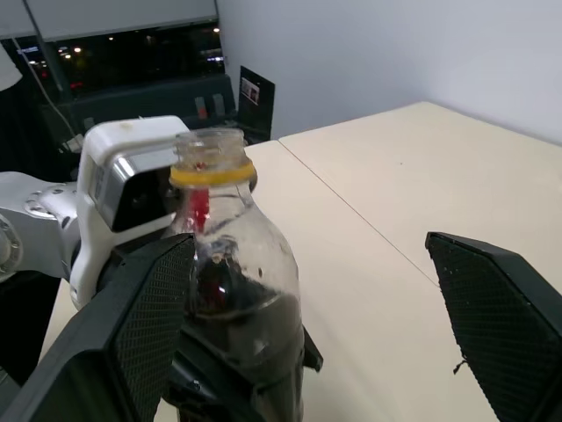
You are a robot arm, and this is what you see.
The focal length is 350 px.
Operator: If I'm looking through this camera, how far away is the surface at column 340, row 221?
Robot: The distance from the camera to the surface at column 340, row 221 is 46.2 cm.
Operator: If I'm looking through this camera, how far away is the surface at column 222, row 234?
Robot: The distance from the camera to the surface at column 222, row 234 is 12.0 cm.
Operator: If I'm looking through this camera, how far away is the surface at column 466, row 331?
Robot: The distance from the camera to the surface at column 466, row 331 is 8.3 cm.
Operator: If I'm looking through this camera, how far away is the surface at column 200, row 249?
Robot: The distance from the camera to the surface at column 200, row 249 is 12.0 cm.
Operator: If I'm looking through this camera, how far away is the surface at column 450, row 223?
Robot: The distance from the camera to the surface at column 450, row 223 is 42.7 cm.
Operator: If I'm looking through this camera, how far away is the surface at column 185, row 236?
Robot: The distance from the camera to the surface at column 185, row 236 is 9.5 cm.
